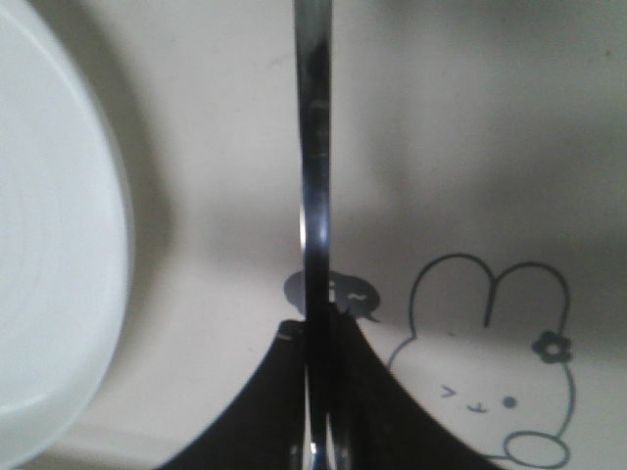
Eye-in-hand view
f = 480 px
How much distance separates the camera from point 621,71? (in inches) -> 5.4 in.
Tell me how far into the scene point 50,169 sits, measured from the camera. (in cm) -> 16.6 cm.
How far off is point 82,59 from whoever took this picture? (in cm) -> 15.7 cm.
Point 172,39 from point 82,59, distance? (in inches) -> 1.2 in.
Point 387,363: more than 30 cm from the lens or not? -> No.
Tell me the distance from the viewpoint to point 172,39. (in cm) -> 15.3 cm.
